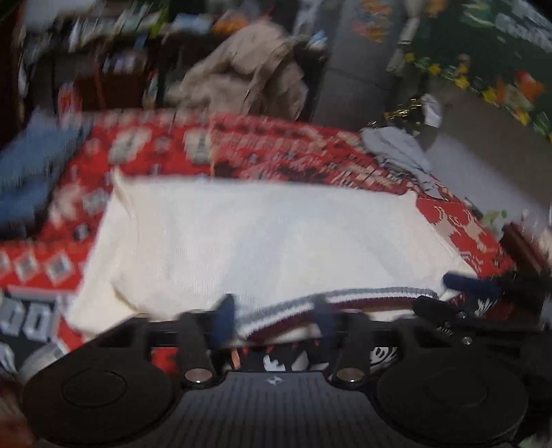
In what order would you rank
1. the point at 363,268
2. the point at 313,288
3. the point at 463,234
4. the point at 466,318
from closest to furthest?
the point at 466,318, the point at 313,288, the point at 363,268, the point at 463,234

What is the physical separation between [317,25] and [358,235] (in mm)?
1896

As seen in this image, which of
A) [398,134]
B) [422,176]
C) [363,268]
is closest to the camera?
[363,268]

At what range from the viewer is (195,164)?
35.7cm

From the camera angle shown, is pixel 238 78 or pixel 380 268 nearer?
pixel 380 268

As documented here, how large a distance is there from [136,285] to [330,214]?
218mm

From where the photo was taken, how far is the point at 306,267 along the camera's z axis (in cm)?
22.9

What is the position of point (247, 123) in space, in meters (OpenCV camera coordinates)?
(-0.064, -0.229, 0.553)

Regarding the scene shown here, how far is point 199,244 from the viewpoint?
22.0 centimetres

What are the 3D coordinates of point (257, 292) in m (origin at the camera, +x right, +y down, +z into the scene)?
(-0.014, 0.053, 0.195)

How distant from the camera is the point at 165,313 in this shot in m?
0.157

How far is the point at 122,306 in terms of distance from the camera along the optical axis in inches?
6.19

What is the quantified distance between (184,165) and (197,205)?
0.408ft

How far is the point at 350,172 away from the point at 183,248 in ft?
1.121

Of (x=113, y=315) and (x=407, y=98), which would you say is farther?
(x=407, y=98)

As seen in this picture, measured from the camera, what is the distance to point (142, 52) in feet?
4.011

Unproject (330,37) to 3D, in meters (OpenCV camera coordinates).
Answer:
(0.334, -1.165, 1.266)

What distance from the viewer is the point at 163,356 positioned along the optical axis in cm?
14.7

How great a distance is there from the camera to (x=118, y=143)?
1.222 feet

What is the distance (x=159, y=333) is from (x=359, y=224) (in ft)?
0.843

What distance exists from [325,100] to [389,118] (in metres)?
0.415

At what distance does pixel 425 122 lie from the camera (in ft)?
3.894

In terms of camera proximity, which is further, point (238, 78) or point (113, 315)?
point (238, 78)
